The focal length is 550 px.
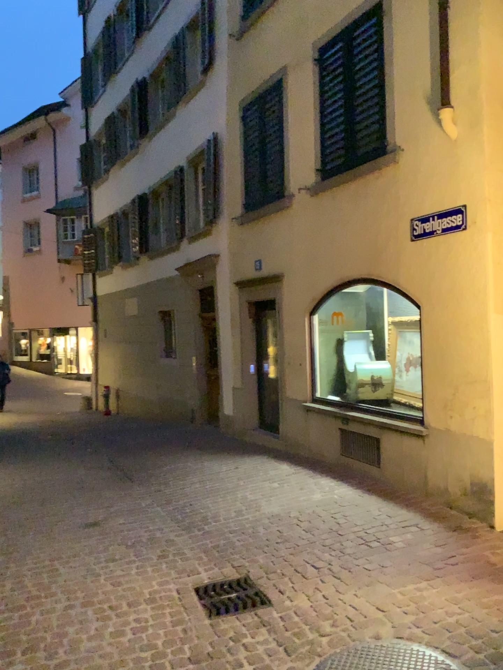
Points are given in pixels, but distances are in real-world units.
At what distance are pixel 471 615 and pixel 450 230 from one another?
294 cm

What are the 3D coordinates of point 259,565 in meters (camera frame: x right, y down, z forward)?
(0.06, 1.63, 3.81)

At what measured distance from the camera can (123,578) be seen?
12.1ft

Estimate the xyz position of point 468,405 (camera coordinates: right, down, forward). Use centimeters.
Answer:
(181, 65, 459)

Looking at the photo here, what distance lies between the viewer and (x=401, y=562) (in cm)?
369

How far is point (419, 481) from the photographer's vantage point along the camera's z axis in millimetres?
4930

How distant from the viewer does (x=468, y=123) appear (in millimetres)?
4508

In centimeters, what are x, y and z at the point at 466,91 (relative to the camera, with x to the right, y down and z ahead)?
(176, -192, 451)

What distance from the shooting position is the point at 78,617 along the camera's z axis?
3.16 meters

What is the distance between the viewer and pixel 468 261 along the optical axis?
15.0 ft

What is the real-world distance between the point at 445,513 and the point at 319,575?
5.25 ft

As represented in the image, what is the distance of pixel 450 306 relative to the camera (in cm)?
470

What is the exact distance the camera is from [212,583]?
3.57 metres

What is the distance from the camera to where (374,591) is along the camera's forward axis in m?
3.29
